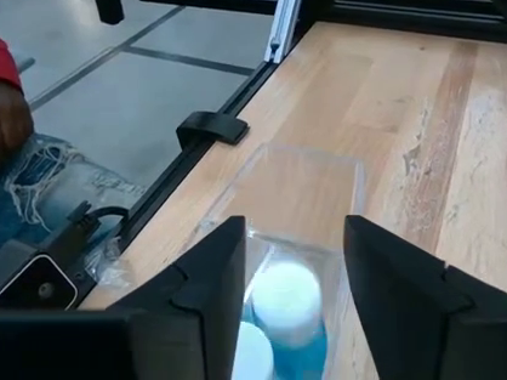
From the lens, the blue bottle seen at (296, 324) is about 11.5 cm away.
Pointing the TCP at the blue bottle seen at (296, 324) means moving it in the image down.
